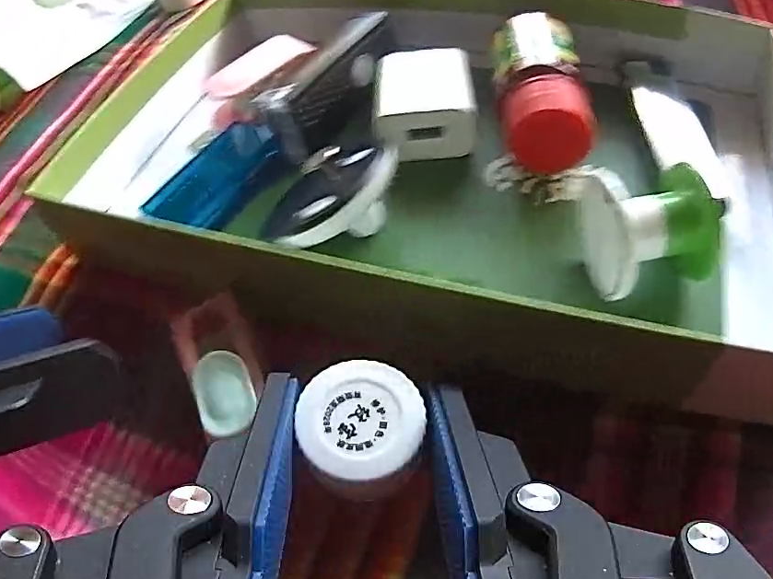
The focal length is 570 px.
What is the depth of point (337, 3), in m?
0.236
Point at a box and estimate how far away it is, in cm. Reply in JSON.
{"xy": [451, 297], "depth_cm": 11.8}
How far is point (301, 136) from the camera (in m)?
0.192
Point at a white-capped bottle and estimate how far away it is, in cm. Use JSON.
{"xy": [359, 420], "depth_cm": 10.9}
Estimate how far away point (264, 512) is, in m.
0.079
